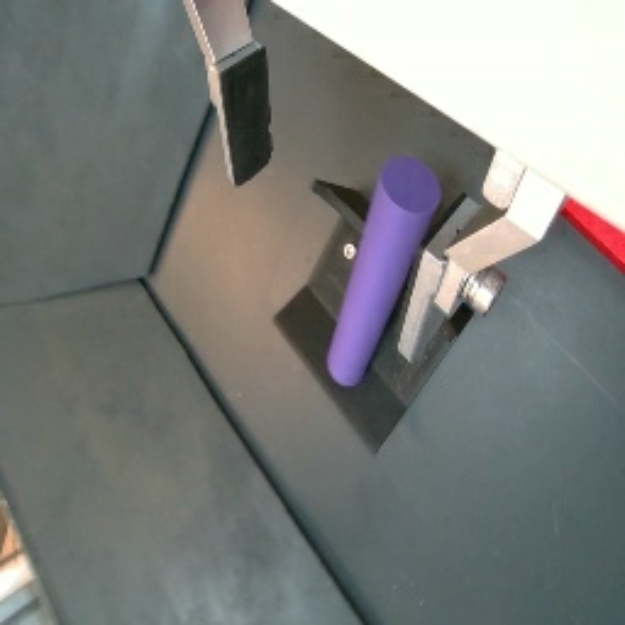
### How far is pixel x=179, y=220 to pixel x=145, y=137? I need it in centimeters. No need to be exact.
7 centimeters

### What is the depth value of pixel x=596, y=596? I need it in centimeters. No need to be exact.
26 centimeters

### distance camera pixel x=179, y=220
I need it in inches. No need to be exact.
17 inches

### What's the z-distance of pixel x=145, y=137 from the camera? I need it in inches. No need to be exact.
15 inches

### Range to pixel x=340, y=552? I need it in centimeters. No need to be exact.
36 centimeters

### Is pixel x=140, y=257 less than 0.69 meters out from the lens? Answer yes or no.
Yes

